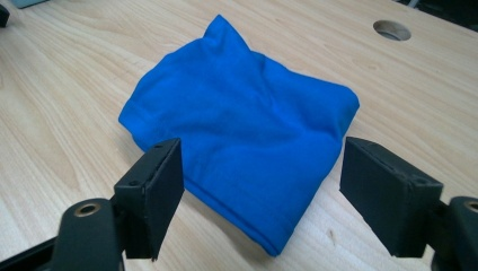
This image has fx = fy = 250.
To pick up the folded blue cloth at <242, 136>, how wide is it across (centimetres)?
around 15.6 centimeters
